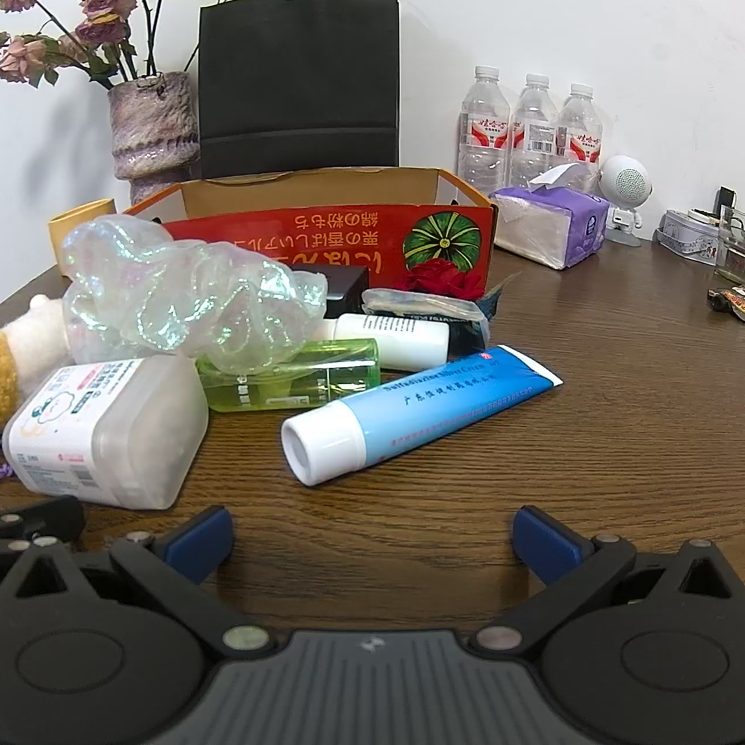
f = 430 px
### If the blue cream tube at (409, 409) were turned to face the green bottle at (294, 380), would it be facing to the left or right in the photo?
left

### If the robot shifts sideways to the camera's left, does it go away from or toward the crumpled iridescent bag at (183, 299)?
toward

